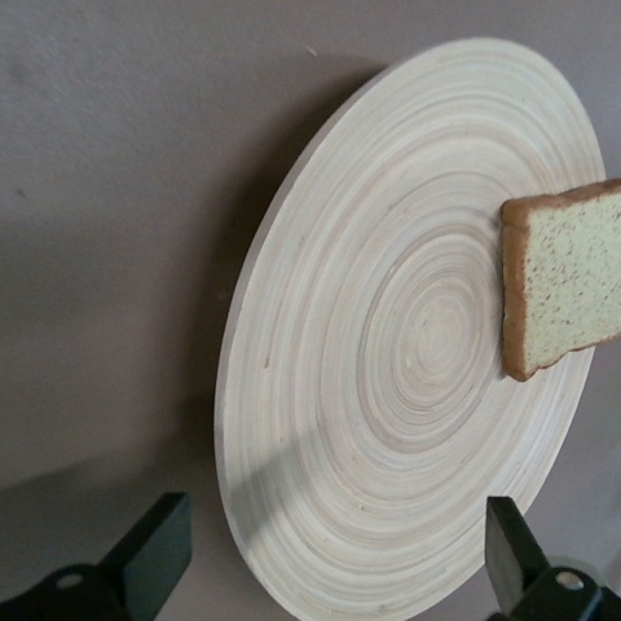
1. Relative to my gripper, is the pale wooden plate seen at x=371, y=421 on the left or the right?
right
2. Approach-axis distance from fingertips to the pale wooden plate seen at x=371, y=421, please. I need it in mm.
approx. 91 mm
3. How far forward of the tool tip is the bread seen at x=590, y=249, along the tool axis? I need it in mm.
approx. 153 mm
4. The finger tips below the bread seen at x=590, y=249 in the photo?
yes
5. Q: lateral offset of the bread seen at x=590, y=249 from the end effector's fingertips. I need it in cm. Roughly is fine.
15 cm right
